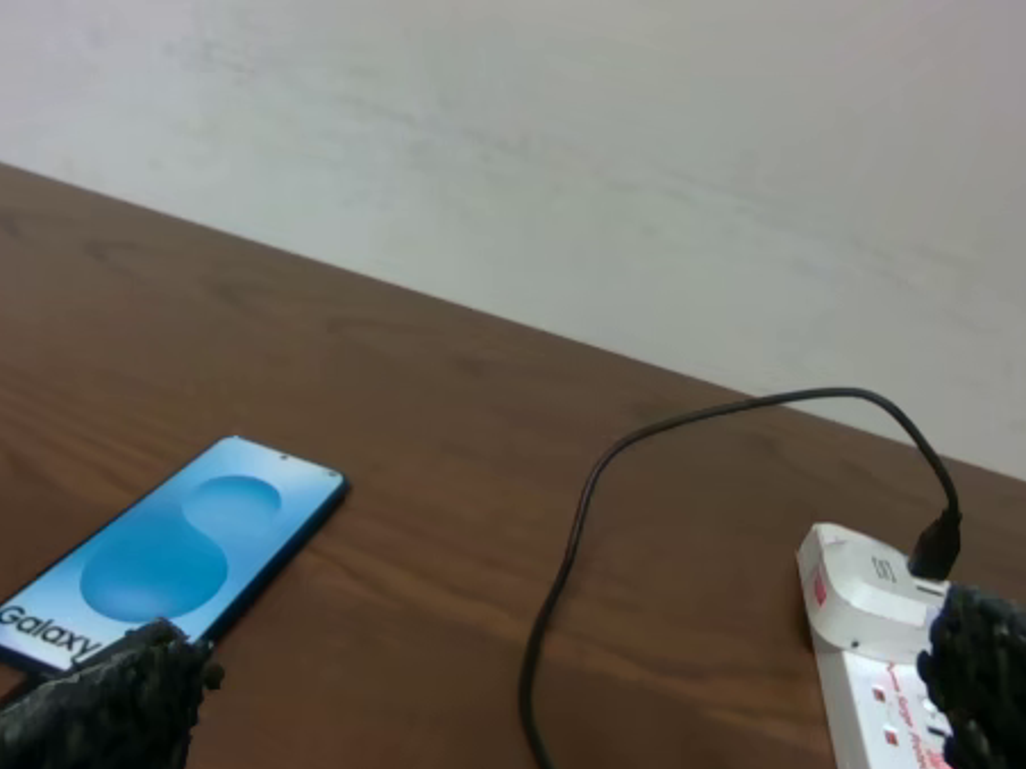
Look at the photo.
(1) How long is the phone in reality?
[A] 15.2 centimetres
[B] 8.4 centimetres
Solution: A
